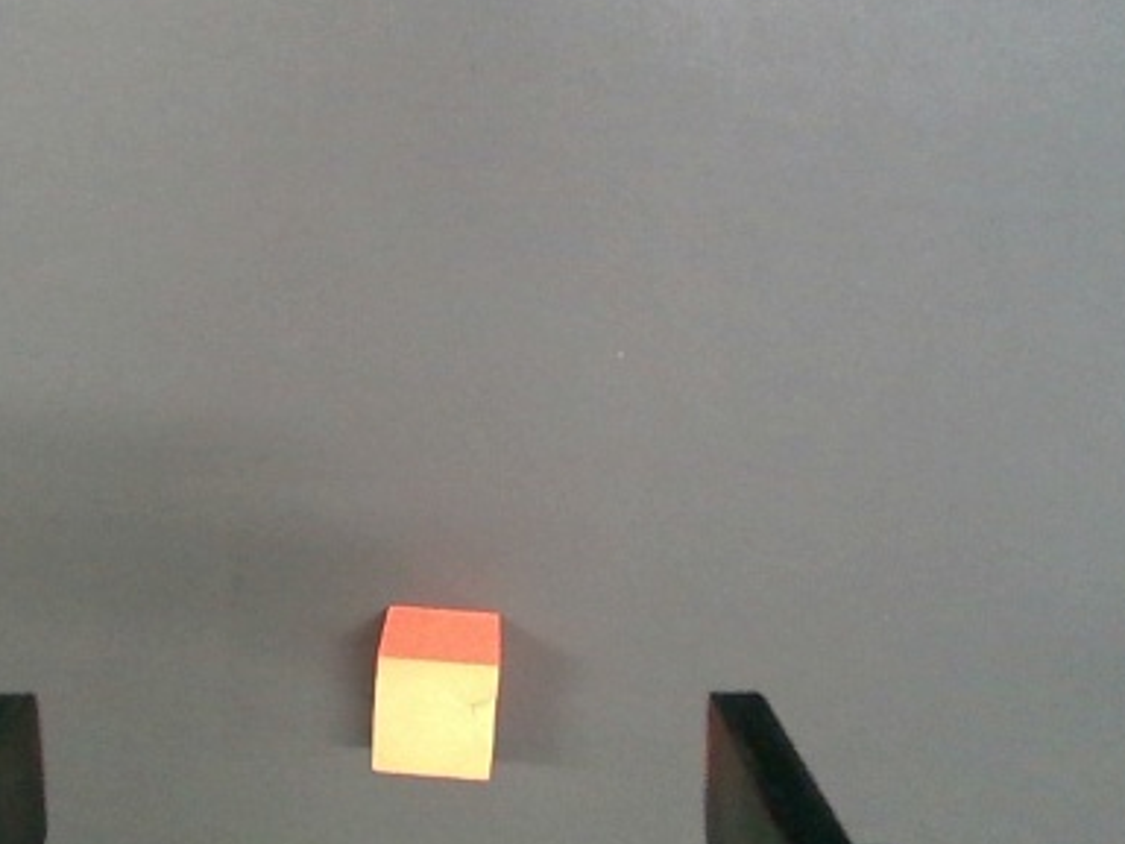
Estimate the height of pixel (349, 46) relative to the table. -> approx. 0.0cm
